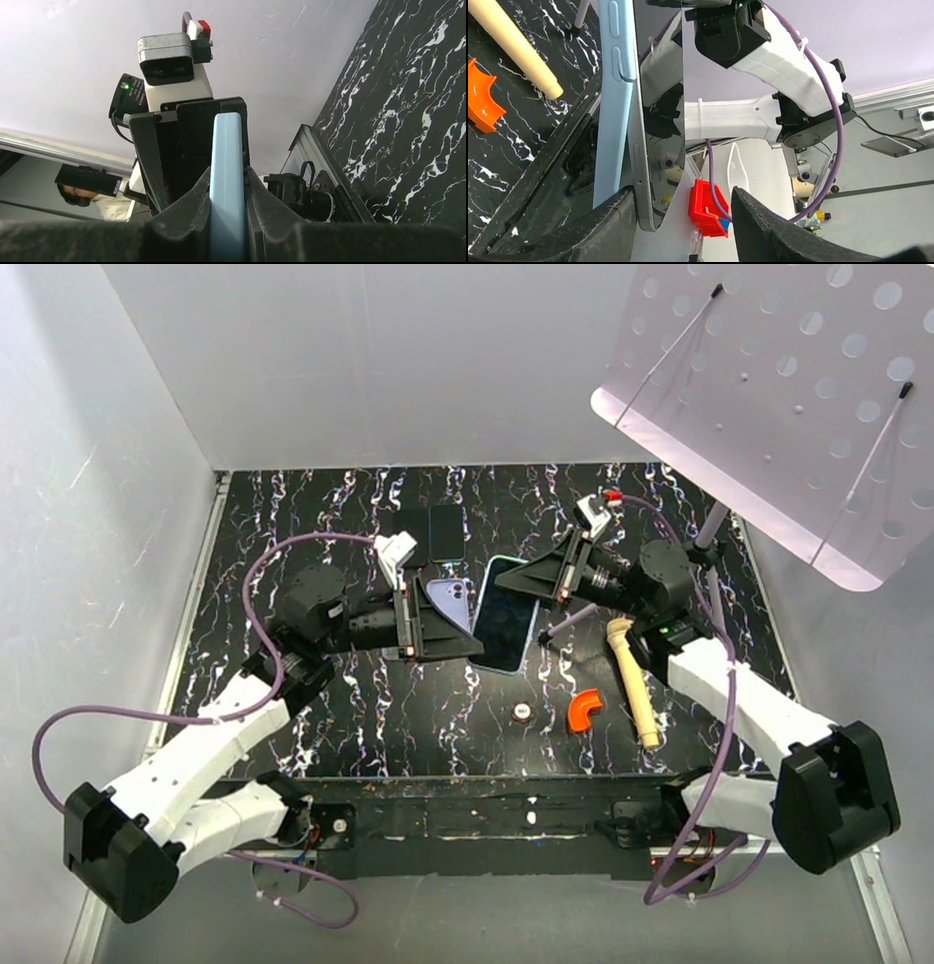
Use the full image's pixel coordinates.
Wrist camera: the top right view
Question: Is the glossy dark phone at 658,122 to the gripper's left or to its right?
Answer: left

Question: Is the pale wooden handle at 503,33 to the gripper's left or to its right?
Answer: left

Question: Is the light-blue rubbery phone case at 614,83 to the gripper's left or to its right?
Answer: left

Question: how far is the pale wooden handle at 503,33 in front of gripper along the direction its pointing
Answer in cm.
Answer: 28.9 centimeters

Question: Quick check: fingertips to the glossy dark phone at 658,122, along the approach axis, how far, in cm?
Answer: 2.5 centimeters

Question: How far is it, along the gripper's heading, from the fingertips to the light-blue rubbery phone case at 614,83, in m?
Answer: 0.012 meters

